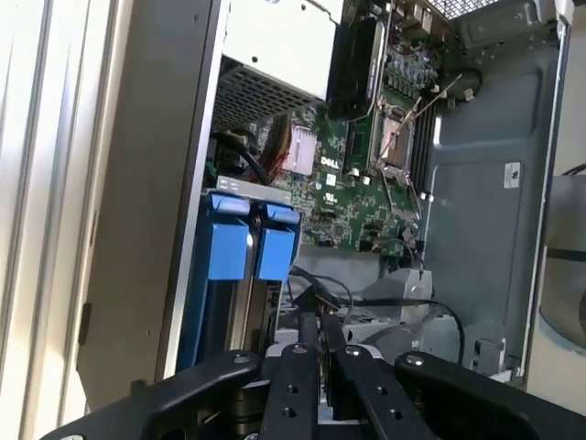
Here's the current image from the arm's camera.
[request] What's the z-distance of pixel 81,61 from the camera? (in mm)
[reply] about 270 mm
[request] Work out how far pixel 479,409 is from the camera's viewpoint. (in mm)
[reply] about 93 mm
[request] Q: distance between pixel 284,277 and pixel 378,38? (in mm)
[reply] about 254 mm
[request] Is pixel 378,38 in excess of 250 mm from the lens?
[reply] yes
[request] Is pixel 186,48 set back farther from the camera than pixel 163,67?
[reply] no
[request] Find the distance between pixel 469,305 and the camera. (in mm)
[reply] about 453 mm
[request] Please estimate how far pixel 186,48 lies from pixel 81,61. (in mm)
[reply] about 158 mm
